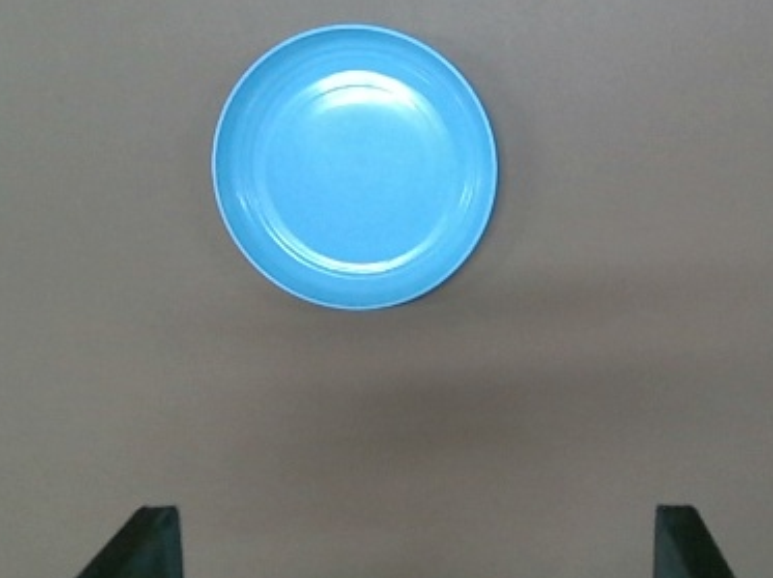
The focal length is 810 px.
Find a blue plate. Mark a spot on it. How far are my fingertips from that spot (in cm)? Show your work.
Where the fingertips would meet: at (420, 524), depth: about 16.4 cm
Blue plate: at (355, 148), depth: about 57.2 cm
Forward = object depth - fingertip depth = 57.2 - 16.4 = 40.8 cm
Right of the fingertips: about -7.2 cm
Down from the fingertips: about -11.4 cm
Total distance = sqrt(forward^2 + right^2 + down^2) = sqrt(40.8^2 + (-7.2)^2 + (-11.4)^2) = 43.0 cm
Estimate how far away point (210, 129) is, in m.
0.576
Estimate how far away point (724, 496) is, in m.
0.609
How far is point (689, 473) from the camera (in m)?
0.607
